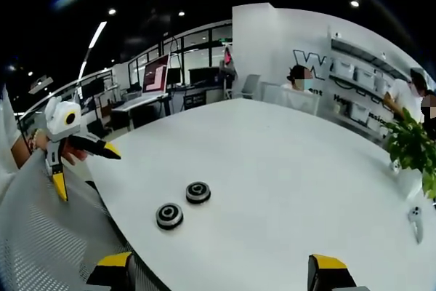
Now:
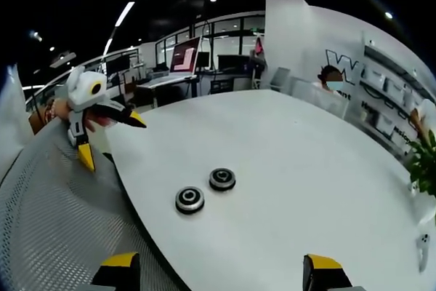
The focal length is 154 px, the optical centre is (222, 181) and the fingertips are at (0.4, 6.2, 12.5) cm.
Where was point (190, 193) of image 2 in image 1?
[169, 209]
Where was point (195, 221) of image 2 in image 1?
[176, 235]
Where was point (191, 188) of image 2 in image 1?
[169, 205]
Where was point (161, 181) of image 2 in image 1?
[142, 202]
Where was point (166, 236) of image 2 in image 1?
[151, 252]
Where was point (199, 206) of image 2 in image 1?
[178, 220]
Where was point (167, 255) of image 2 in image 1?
[154, 269]
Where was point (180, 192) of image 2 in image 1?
[159, 210]
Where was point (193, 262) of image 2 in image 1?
[180, 273]
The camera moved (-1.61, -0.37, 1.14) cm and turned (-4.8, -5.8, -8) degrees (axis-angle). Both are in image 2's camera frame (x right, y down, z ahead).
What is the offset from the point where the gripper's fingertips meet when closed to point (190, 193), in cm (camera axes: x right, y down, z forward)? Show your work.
Same point in image 1: (169, 209)
Lens distortion: small
With the camera's turn undone = (169, 209) rotated by (4.8, 5.8, 8) degrees = (184, 189)
Disparity in x = 184 − 190 = -6 px, too small to triangulate
Depth by eye ≈ 22.3 cm
Right of the camera = (x − centre x) × depth / focal length = (190 − 222) × 22.3 / 154 = -4.6 cm
Down from the camera = (y − centre y) × depth / focal length = (193 − 181) × 22.3 / 154 = 1.7 cm
From the fingertips = (right, down, depth) − fingertips = (-4.6, 1.7, 22.3) − (0.4, 6.2, 12.5) = (-5.0, -4.5, 9.8) cm
Would the fingertips close on that exact spot? no
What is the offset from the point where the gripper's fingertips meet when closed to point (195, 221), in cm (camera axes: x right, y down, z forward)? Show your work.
Same point in image 1: (176, 235)
Lens distortion: small
With the camera's turn undone = (176, 235) rotated by (4.8, 5.8, 8) degrees = (188, 214)
Disparity in x = 188 − 195 = -7 px, too small to triangulate
Depth by eye ≈ 21.0 cm
Right of the camera ≈ -3.9 cm
Down from the camera ≈ 5.7 cm
From the fingertips = (right, down, depth) − fingertips = (-3.9, 5.7, 21.0) − (0.4, 6.2, 12.5) = (-4.3, -0.5, 8.5) cm
Would the fingertips close on that exact spot? no
